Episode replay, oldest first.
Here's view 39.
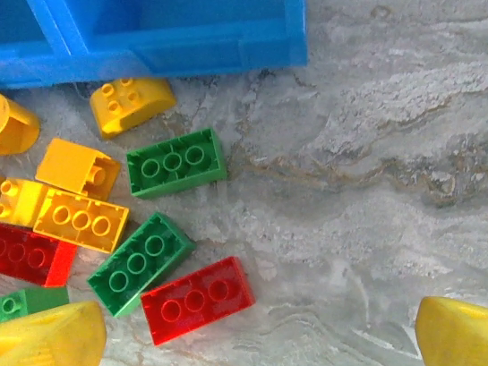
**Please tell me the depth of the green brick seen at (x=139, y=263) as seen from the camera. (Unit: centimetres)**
23.1 centimeters

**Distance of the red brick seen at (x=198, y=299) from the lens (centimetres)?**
21.6 centimeters

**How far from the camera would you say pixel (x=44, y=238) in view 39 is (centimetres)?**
24.3 centimeters

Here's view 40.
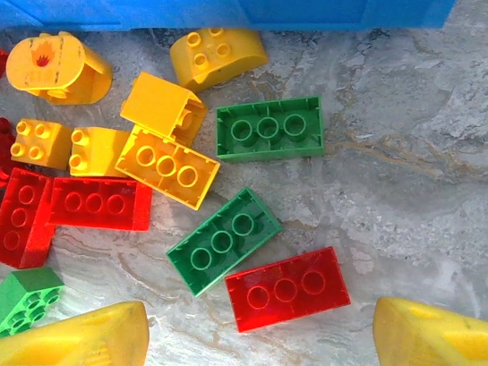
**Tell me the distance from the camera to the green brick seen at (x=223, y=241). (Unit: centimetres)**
21.1 centimeters

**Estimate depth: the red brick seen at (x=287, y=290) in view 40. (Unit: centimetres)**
19.4 centimeters

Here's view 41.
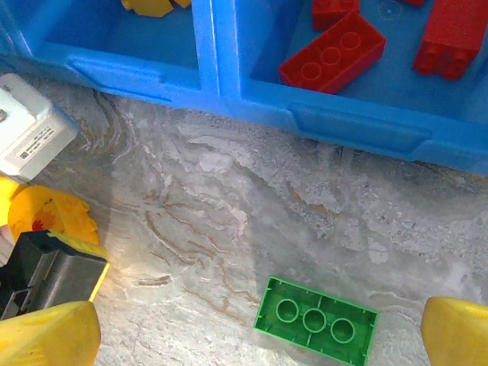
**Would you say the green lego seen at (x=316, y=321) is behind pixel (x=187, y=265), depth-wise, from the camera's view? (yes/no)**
No

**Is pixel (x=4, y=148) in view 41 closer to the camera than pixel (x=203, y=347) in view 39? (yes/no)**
Yes

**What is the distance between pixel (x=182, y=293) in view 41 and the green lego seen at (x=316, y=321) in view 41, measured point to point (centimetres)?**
9.1 centimeters

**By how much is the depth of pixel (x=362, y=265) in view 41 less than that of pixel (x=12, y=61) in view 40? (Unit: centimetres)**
3.6 centimeters

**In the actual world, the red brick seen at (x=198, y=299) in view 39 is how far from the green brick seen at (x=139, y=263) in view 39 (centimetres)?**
4.7 centimeters

